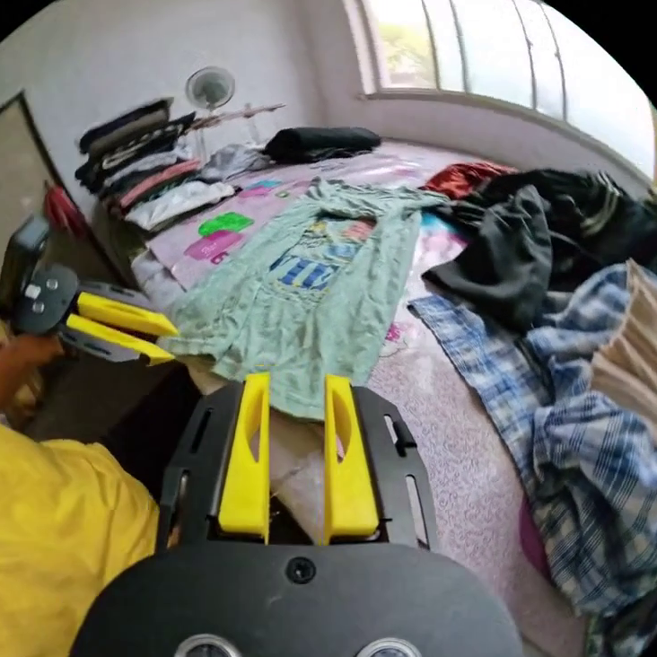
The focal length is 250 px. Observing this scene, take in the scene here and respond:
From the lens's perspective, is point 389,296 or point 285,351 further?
point 389,296

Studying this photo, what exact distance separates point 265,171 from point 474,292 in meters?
1.685

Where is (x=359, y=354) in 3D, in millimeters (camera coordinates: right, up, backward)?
(48, -39, -383)

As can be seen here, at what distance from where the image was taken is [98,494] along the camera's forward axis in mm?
265

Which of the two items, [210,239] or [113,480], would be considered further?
[210,239]

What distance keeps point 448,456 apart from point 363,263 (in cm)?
43.0

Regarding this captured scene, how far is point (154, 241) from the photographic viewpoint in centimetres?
84.5

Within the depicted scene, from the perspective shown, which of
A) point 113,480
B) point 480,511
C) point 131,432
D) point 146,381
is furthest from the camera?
point 146,381

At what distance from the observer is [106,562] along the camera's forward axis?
0.172 m

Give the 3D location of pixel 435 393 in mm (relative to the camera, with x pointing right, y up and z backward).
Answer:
(161, -90, -351)

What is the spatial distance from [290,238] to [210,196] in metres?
0.738

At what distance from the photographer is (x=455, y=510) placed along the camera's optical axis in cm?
23.1

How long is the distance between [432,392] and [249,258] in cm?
50.6

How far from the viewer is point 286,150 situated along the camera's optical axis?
167.5 centimetres

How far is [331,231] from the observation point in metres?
0.730

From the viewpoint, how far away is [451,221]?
0.784 meters

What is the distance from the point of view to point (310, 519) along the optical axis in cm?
24.1

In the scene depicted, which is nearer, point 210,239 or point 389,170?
point 210,239

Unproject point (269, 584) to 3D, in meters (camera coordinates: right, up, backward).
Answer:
(-0.010, -0.051, -0.032)

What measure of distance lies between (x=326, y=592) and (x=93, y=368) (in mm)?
2987

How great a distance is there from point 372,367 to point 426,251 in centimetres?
42.9

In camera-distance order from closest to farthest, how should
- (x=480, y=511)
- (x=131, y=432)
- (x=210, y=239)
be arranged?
1. (x=480, y=511)
2. (x=131, y=432)
3. (x=210, y=239)

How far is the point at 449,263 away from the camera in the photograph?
1.940ft
